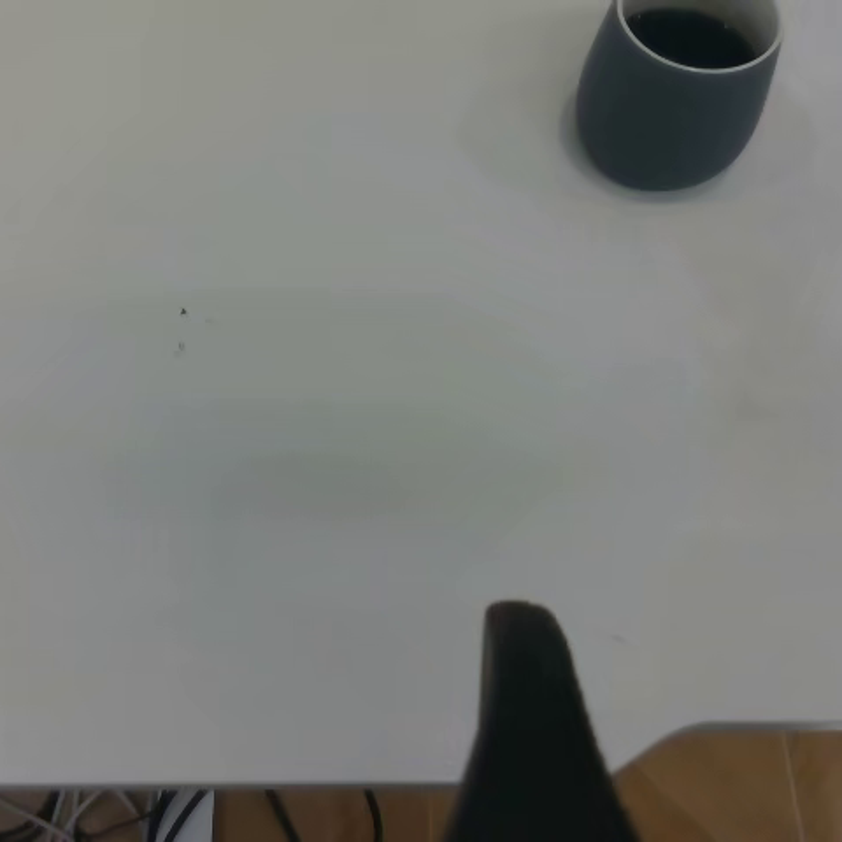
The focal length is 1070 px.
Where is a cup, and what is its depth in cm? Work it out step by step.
Position in the image: (676, 78)
Opposite edges: (577, 95), (765, 95)
Span in the image = 765 − 577 = 188 px
Real span ≈ 9.3 cm
Depth = focal length × real span ÷ span in the image = 1070 × 9.3 ÷ 188 = 52.9 cm
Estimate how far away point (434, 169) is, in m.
0.592
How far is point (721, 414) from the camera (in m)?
0.520
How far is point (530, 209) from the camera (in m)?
0.578
